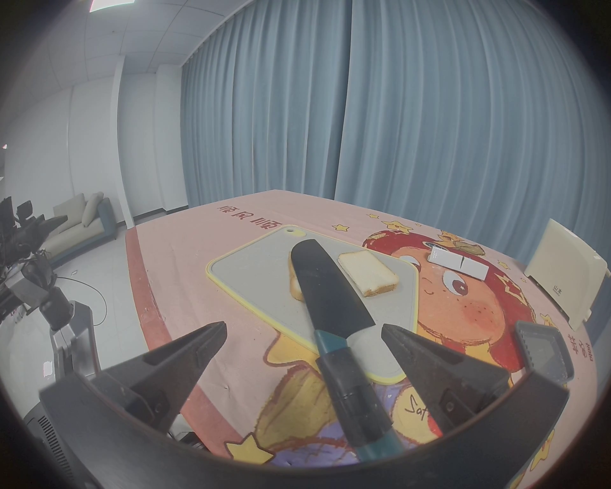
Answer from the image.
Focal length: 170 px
Q: Looking at this photo, what's the depth of the spot at pixel (154, 290)? Roughly is fine.
A: 156 millimeters
Q: The spot at pixel (247, 131) nearer to the lens than the spot at pixel (314, 281)? Answer yes or no.
A: No
Q: What's the z-distance of the spot at pixel (228, 149) from the camera? Roughly is fine.
A: 1529 millimeters
